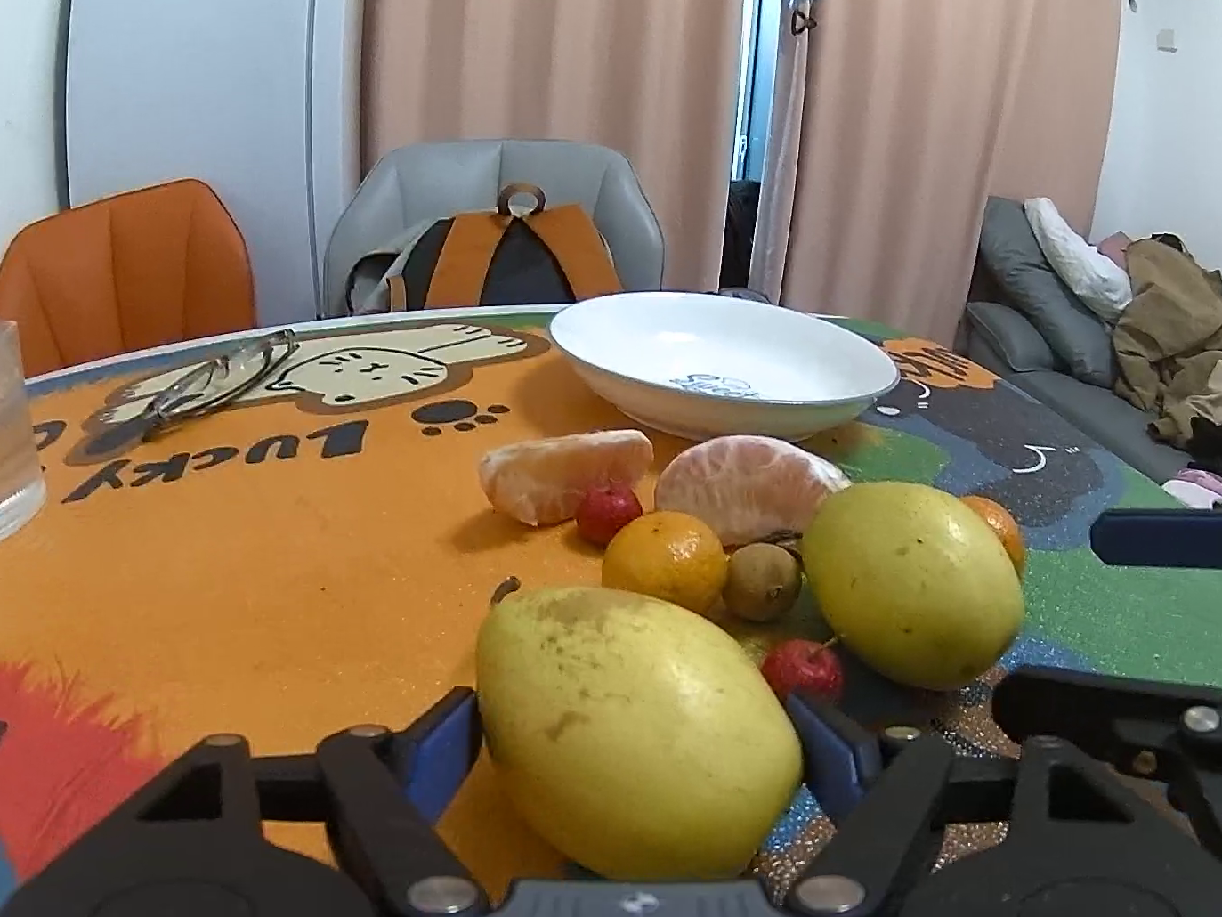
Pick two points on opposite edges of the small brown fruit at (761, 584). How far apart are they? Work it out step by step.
True size ≈ 2.6 cm
Edge pixels: (761, 544), (761, 623)
Apparent size = 623 - 544 = 79 px
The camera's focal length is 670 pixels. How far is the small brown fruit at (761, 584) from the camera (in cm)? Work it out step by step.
Depth = focal length * true size / apparent size = 670 * 2.6 / 79 = 22.1 cm
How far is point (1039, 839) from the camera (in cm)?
6.2
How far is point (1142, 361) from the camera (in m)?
1.506
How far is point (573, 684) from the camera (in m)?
0.121
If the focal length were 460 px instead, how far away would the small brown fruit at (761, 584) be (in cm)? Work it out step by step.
Depth = focal length * true size / apparent size = 460 * 2.6 / 79 = 15.1 cm
